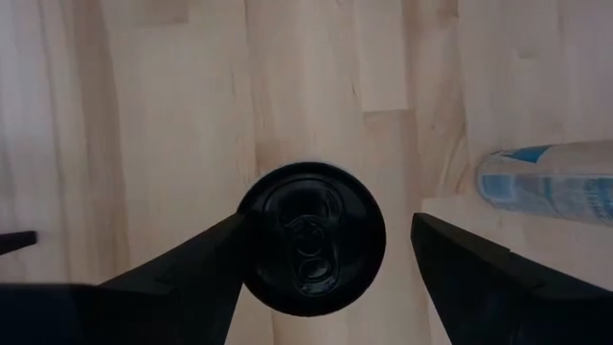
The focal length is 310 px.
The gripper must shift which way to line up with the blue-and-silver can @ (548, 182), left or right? right
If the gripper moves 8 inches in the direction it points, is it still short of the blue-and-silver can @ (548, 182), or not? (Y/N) N
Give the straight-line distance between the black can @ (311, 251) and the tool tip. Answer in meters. 0.012 meters
